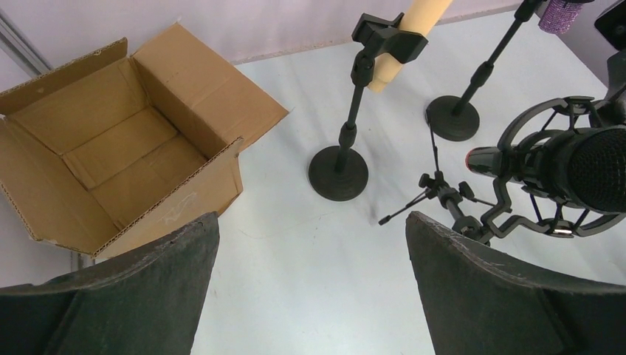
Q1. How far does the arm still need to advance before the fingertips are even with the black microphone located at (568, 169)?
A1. 1.7 inches.

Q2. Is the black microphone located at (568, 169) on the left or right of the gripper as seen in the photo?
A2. Right.

